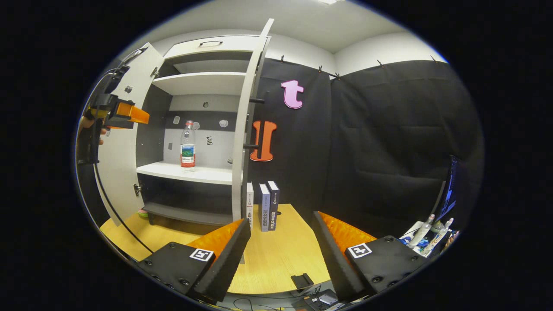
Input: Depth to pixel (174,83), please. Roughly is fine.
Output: Depth: 394 mm.
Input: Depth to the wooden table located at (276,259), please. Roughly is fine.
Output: Depth: 381 mm.
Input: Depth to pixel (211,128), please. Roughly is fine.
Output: Depth: 630 mm.
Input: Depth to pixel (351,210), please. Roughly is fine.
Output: Depth: 829 mm.
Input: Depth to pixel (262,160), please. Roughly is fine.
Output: Depth: 879 mm.
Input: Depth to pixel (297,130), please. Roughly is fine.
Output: Depth: 943 mm.
